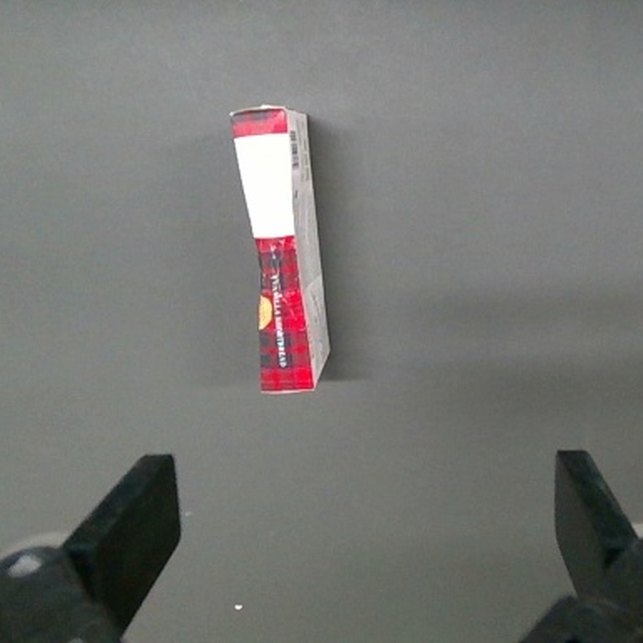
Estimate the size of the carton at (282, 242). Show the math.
Physical span: about 21.3 cm
Edge pixels: (267, 105), (300, 390)
Apparent span = sqrt((300 - 267)^2 + (390 - 105)^2) = 287 px
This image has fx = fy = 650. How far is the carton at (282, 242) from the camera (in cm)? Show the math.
Distance from the camera = focal length * physical span / apparent span = 650 * 21.3 / 287 = 48.2 cm
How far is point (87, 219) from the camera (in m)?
0.53
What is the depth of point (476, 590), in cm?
60.7
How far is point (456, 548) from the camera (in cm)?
59.6
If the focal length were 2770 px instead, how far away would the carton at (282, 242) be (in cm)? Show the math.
Distance from the camera = focal length * physical span / apparent span = 2770 * 21.3 / 287 = 205.6 cm
